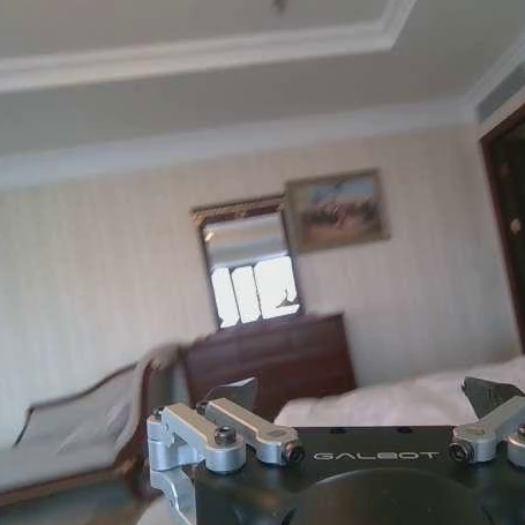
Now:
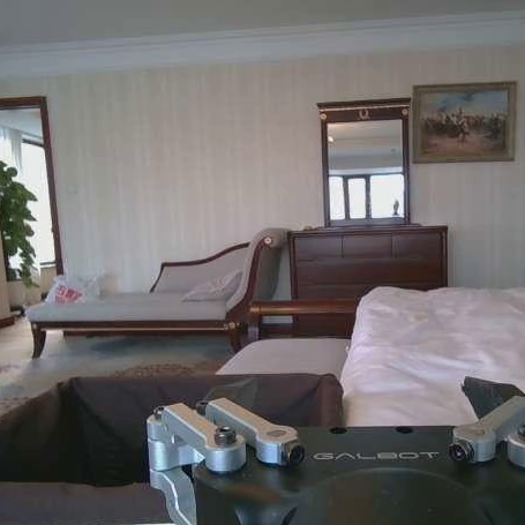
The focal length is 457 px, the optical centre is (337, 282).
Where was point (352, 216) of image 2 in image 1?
[244, 318]
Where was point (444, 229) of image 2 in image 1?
[340, 316]
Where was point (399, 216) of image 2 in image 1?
[292, 310]
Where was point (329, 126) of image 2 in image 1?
[206, 228]
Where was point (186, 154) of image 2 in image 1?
[47, 278]
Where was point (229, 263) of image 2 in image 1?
[113, 394]
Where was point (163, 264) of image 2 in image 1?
[30, 408]
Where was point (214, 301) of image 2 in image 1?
[99, 443]
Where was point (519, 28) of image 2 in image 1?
[371, 123]
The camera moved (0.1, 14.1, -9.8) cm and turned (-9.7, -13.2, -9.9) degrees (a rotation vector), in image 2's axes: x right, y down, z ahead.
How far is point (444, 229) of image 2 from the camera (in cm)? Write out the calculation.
Same point in image 1: (340, 316)
Lens distortion: small
With the camera's turn undone = (340, 316) rotated by (9.7, 13.2, 9.9) degrees = (448, 248)
Parallax in y = 248 − 229 = 19 px
Pixels from centre = 248 − 282 = -34 px
Depth = (focal length × move down − pixels from centre × move ahead) ÷ parallax = (457 × 14.1 − (-34) × (-9.8)) ÷ 19 = (6443.7 − 333.2) ÷ 19 = 6110.5 ÷ 19 = 321.6 cm
